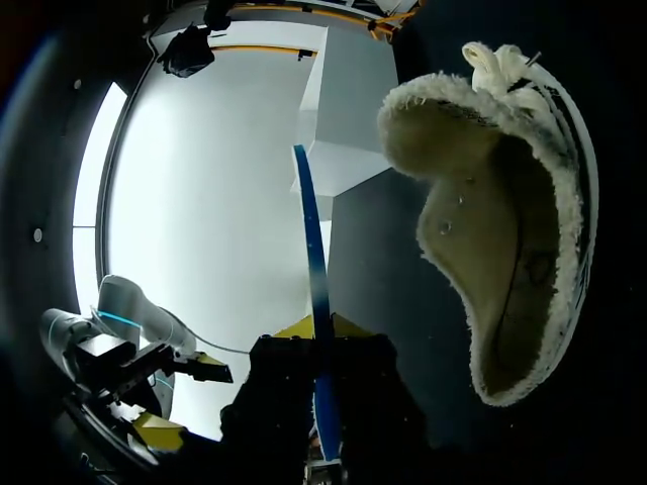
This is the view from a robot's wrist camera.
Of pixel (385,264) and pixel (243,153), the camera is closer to pixel (385,264).
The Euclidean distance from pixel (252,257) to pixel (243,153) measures 0.72 m.
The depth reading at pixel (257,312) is 1.43 m.
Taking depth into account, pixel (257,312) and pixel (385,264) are 1.33 m apart.
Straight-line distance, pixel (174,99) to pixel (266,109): 0.83 m.
